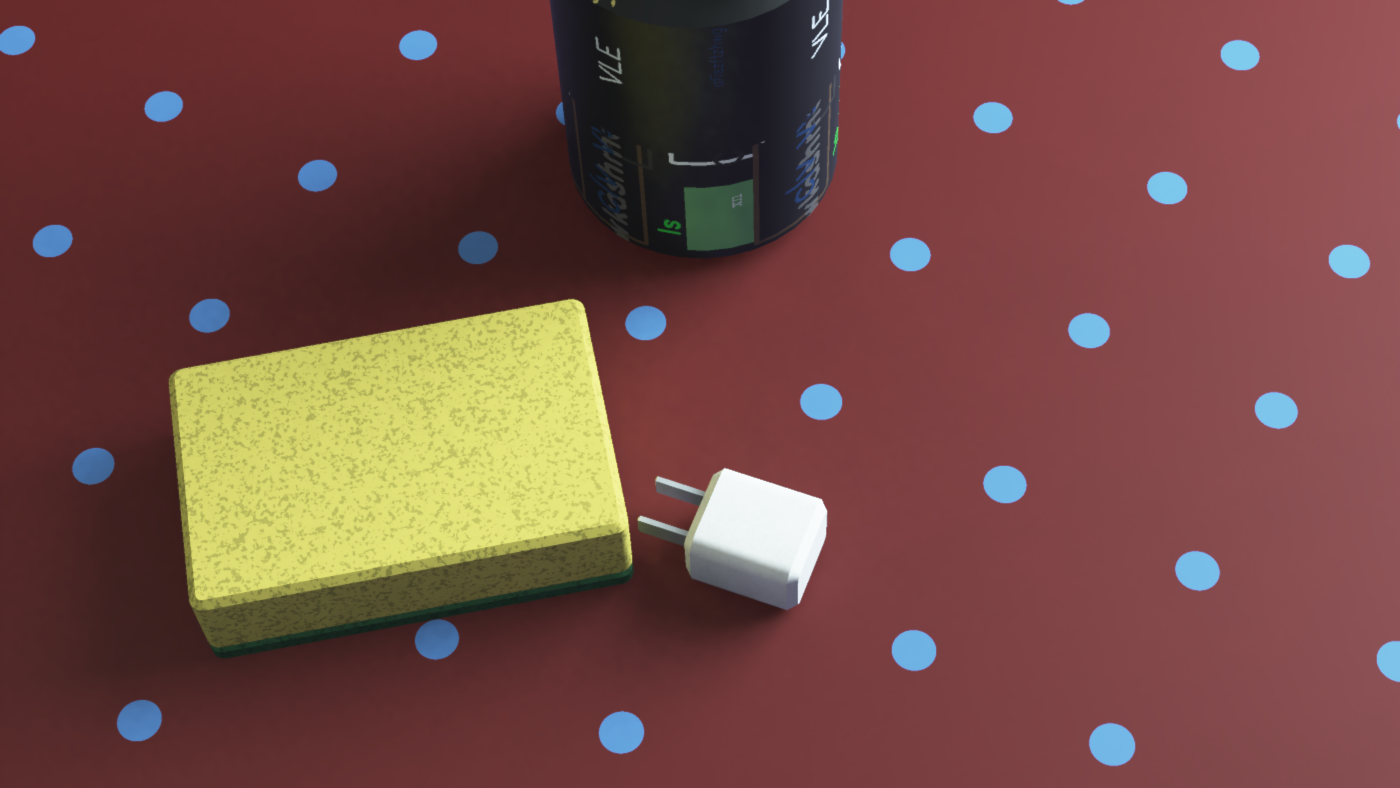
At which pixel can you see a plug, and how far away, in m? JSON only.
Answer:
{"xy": [747, 536], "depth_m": 0.616}

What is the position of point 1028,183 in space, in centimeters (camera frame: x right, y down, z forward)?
(9.7, -6.2, 69.8)

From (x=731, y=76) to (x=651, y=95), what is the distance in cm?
2.2

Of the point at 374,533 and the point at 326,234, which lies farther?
the point at 326,234

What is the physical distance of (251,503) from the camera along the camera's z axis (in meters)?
0.613

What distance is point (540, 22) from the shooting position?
73.5 centimetres

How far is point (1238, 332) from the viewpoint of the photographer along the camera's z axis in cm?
66.9

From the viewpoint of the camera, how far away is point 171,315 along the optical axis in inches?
26.85

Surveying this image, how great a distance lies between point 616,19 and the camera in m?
0.598

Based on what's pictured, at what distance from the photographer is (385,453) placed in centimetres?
61.9

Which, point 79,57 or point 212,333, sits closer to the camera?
point 212,333

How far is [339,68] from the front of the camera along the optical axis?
2.387 ft

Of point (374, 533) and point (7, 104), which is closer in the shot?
point (374, 533)

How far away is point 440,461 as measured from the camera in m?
0.618

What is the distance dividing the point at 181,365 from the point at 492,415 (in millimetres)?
105

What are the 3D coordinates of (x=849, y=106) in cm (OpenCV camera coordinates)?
(4.5, -8.7, 71.5)

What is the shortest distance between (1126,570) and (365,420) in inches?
8.11

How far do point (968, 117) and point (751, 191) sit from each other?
3.55 inches
